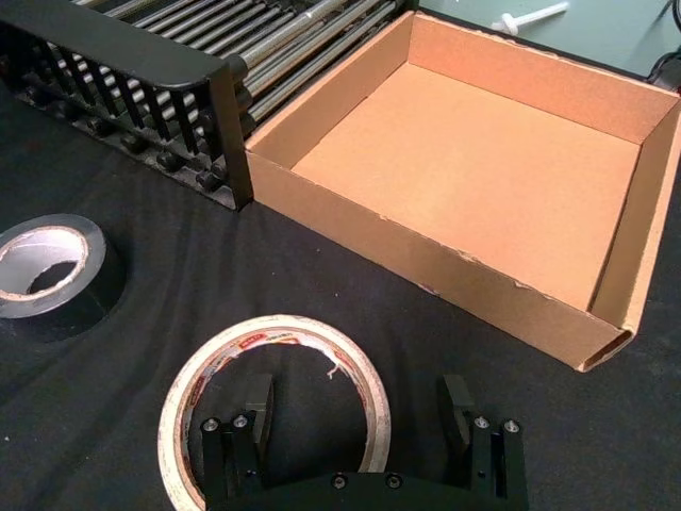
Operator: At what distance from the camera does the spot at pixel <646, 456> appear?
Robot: 17.3 cm
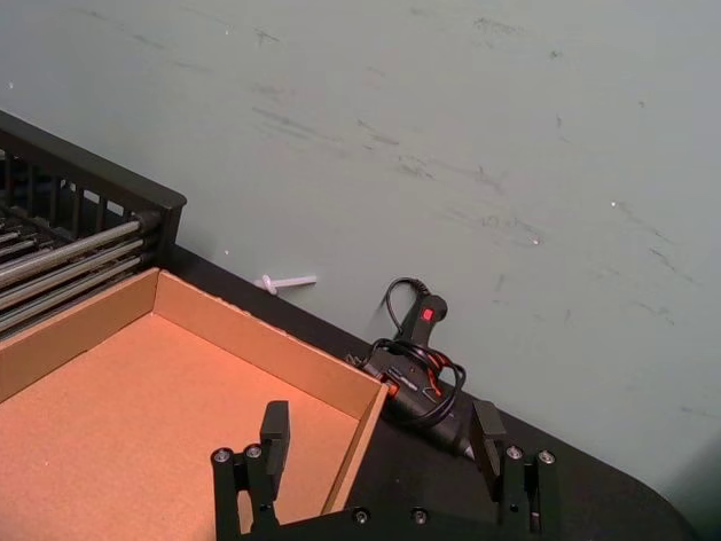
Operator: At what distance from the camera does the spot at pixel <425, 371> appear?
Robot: 34.8 cm
